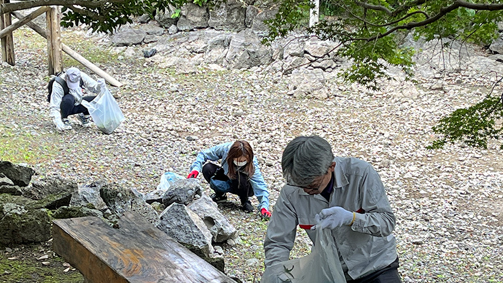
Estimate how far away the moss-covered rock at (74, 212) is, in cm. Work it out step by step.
Edges: (53, 213), (102, 213)
Real size ≈ 35.0 cm
Apparent size = 102 - 53 = 49 px
Focal length ≈ 630 px
Distance = focal length * real size / apparent size = 630 * 35.0 / 49 = 450.0 cm
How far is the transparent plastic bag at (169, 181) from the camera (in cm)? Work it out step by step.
Edges: (157, 190), (180, 175)
Real size ≈ 36.9 cm
Apparent size = sqrt((180 - 157)^2 + (190 - 175)^2) = 27 px
Distance = focal length * real size / apparent size = 630 * 36.9 / 27 = 861.0 cm
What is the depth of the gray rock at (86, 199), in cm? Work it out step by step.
Edges: (70, 200), (107, 207)
Real size ≈ 34.5 cm
Apparent size = sqrt((107 - 70)^2 + (207 - 200)^2) = 38 px
Distance = focal length * real size / apparent size = 630 * 34.5 / 38 = 572.0 cm
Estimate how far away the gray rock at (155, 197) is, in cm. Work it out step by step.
Edges: (144, 195), (164, 192)
Real size ≈ 24.9 cm
Apparent size = sqrt((164 - 144)^2 + (195 - 192)^2) = 20 px
Distance = focal length * real size / apparent size = 630 * 24.9 / 20 = 784.4 cm
